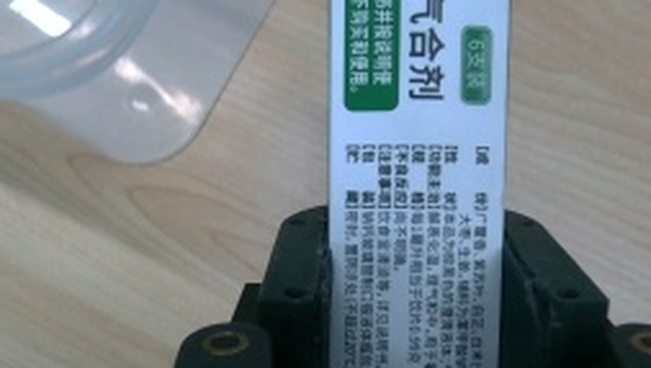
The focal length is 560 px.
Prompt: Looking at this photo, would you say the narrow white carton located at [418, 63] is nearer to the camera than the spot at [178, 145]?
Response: yes

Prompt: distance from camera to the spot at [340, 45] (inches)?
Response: 3.6in

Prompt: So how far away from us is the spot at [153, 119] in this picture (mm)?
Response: 238mm

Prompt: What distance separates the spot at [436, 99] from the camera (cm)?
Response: 9.0cm

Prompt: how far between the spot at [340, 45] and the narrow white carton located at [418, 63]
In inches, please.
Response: 0.5in

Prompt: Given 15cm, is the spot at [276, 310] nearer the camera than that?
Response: yes

